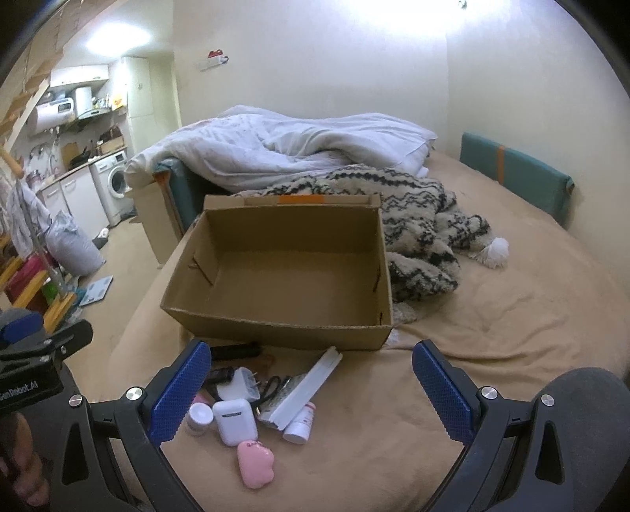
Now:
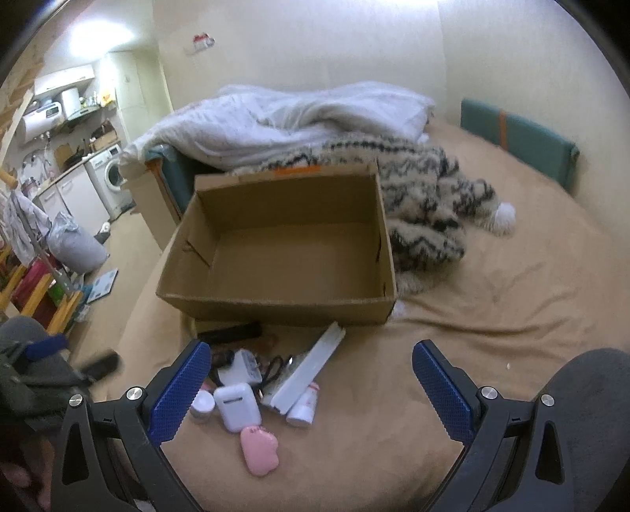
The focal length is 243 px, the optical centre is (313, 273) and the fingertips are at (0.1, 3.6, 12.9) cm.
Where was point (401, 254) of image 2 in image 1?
[398, 284]
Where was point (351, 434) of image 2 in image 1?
[344, 451]
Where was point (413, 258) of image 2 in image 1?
[409, 288]
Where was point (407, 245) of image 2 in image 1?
[404, 276]
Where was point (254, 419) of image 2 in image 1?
[251, 434]
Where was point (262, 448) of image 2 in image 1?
[258, 462]
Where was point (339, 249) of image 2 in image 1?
[339, 277]
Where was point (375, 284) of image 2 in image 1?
[372, 313]
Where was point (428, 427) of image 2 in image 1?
[418, 445]
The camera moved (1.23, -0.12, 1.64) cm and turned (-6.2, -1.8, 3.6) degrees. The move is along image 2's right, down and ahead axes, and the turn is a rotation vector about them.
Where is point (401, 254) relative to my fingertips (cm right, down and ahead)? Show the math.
Same point in image 1: (398, 284)
Lens distortion: small
Corrected for the turn = (398, 284) rotated by (6.2, 1.8, -3.6) degrees = (407, 252)
Disparity in x = 407 - 401 = 6 px, too small to triangulate
Depth by eye ≈ 34.9 cm
Right of the camera ≈ 13.4 cm
Down from the camera ≈ -2.8 cm
From the fingertips = (right, down, depth) - fingertips = (13.4, -2.8, 34.9) - (0.1, 3.6, 12.9) = (13.3, -6.4, 22.0) cm
Is that point where the fingertips would close? no
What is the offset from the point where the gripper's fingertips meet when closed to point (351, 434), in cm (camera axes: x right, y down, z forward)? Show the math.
Same point in image 1: (344, 451)
Lens distortion: too large to triangulate
Depth by eye ≈ 20.8 cm
Right of the camera ≈ 3.9 cm
Down from the camera ≈ 16.6 cm
From the fingertips = (right, down, depth) - fingertips = (3.9, 16.6, 20.8) - (0.1, 3.6, 12.9) = (3.8, 13.0, 7.9) cm
Is that point where the fingertips would close? no
